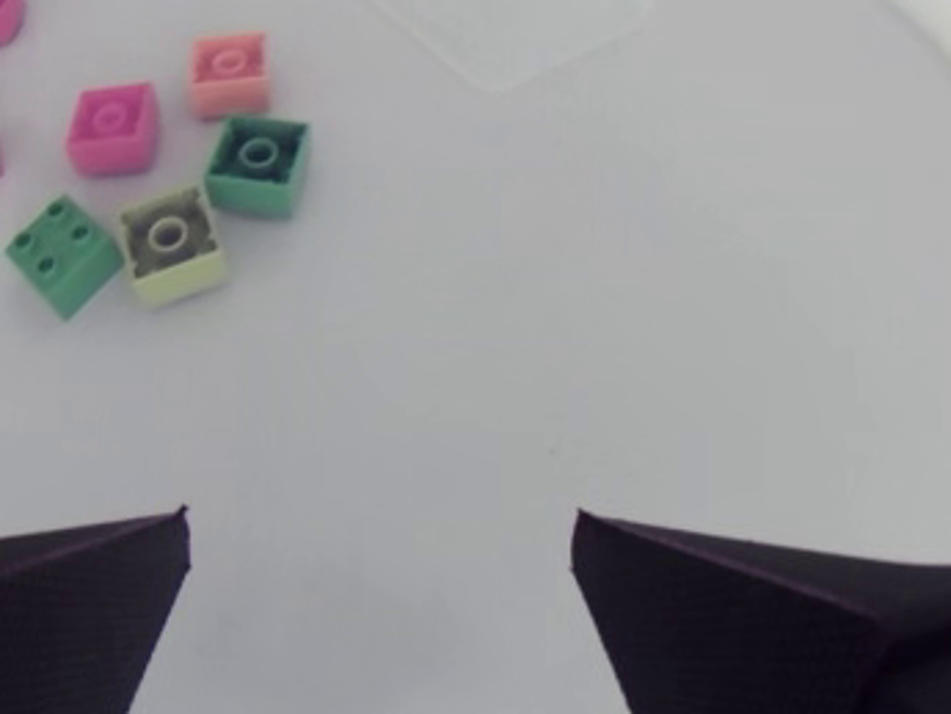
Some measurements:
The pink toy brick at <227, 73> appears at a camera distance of 22.7 centimetres.
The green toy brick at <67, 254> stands 2.2 centimetres high.
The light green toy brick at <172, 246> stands 2.2 centimetres high.
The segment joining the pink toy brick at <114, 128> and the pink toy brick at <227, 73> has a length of 5.0 centimetres.
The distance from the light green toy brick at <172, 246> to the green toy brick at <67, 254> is 3.9 centimetres.
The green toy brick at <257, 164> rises 2.2 centimetres from the table.
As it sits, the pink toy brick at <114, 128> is 2.3 centimetres tall.
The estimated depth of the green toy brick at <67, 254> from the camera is 19.3 centimetres.
